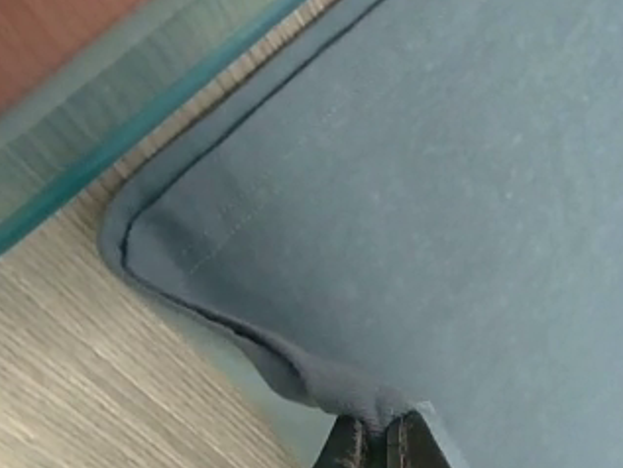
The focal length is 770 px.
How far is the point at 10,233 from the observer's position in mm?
106

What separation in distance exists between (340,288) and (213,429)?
59 mm

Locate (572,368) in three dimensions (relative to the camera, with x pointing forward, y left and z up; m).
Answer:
(0.332, -0.117, -0.060)

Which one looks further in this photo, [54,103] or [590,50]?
[590,50]

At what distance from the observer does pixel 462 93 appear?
257 mm

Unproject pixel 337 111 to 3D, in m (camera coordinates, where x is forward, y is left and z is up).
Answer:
(0.231, -0.008, 0.035)

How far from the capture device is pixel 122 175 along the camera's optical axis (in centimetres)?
20.1

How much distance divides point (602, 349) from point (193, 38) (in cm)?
28.4

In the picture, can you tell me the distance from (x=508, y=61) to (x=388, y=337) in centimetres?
10.2

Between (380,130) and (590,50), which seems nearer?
(380,130)

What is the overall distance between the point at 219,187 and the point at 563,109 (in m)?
0.142

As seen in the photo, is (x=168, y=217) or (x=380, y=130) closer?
(x=168, y=217)

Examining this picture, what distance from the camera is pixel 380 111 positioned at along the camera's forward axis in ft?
0.786

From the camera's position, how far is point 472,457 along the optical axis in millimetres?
308

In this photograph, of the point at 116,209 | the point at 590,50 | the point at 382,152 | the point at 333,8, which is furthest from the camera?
the point at 590,50

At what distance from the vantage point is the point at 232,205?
21.9 centimetres

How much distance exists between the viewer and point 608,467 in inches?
14.76

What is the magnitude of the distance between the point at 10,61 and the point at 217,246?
6.8 centimetres

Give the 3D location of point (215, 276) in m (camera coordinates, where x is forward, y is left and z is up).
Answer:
(0.221, 0.027, -0.012)

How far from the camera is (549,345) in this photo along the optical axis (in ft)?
1.043

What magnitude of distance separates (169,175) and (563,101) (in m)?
0.155

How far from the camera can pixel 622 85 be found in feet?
0.992

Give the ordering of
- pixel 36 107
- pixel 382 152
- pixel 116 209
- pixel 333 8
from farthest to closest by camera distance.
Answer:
pixel 382 152, pixel 333 8, pixel 116 209, pixel 36 107
